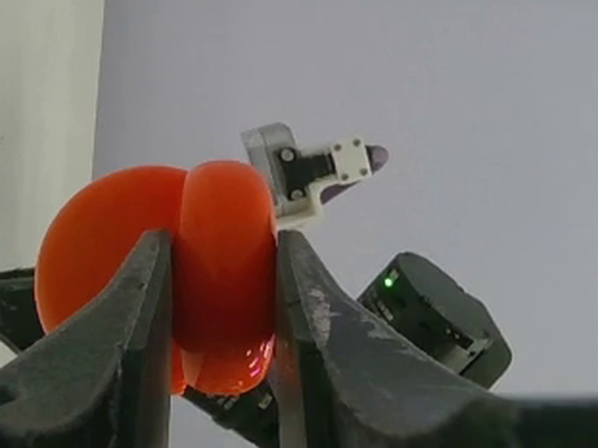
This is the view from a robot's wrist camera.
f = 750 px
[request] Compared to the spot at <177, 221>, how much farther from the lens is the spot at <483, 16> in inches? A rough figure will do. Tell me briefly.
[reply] The spot at <483, 16> is farther by 30 inches.
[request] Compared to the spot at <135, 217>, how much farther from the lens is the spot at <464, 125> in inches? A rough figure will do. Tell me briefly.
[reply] The spot at <464, 125> is farther by 30 inches.
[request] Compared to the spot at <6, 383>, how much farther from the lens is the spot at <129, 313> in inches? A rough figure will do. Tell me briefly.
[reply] The spot at <129, 313> is farther by 1 inch.
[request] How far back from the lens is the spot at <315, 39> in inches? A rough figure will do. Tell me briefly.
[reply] Somewhere near 35 inches.
